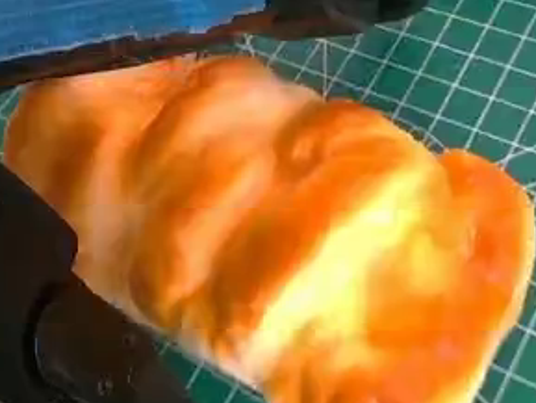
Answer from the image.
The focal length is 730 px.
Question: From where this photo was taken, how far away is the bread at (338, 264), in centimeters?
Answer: 12.4

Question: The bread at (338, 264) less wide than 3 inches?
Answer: yes

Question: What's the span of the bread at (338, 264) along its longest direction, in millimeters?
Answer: 109

